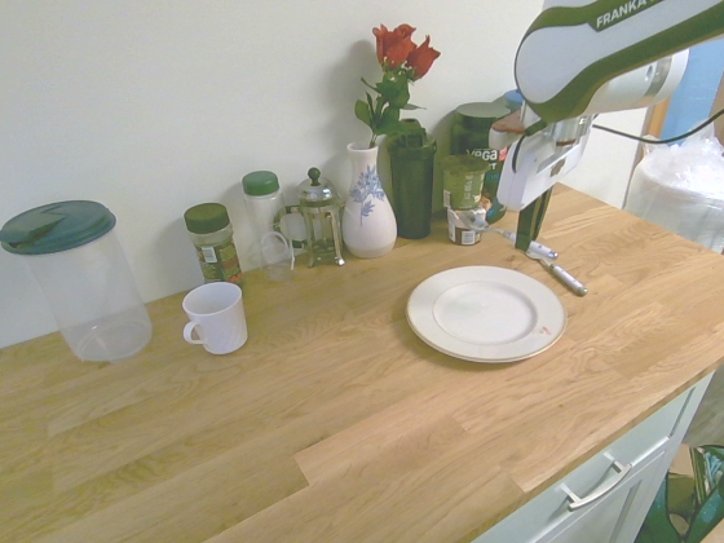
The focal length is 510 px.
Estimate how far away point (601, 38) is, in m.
0.429
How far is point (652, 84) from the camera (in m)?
0.508
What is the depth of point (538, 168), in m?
0.636
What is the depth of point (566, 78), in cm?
46.5
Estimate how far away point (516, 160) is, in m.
0.605
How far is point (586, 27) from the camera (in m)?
0.438
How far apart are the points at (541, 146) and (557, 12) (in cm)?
16.5
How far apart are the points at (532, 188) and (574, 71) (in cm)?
19.4
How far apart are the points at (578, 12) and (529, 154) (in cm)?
17.4
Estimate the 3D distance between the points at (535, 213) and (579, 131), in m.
0.128
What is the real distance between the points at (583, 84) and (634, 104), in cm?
10.4
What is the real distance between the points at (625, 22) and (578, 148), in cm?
31.5
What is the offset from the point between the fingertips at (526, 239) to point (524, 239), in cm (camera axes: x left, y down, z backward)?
0.6, 0.1, 1.0
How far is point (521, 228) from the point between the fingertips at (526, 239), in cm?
2.8
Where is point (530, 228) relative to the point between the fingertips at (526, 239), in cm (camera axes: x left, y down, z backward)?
0.1, -1.3, 3.1
